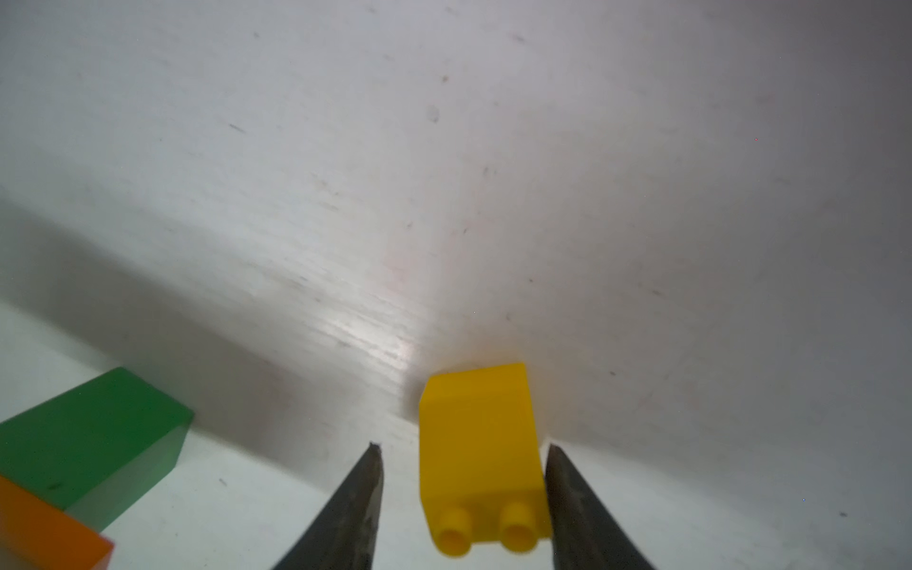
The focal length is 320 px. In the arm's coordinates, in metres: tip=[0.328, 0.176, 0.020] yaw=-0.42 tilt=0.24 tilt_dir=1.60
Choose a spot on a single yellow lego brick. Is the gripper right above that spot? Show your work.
Single yellow lego brick: at (478, 444)
Spot straight below the gripper: (459, 465)
Error right in the picture ≈ 0.006 m
Error up in the picture ≈ 0.016 m
Picture right, in the arm's axes = (cos(yaw), sin(yaw)) = (cos(-0.42), sin(-0.42)) = (0.913, -0.408)
Picture up, in the arm's axes = (-sin(yaw), cos(yaw)) = (0.408, 0.913)
Move = error right × picture right + error up × picture up = 0.006 × (0.913, -0.408) + 0.016 × (0.408, 0.913) = (0.012, 0.012) m
Target = tip + move = (0.328, 0.176) + (0.012, 0.012) = (0.340, 0.188) m
Length of the move = √(0.012² + 0.012²) = 0.017 m
Lined up (within 0.02 m)? 0.017 < 0.02, so yes
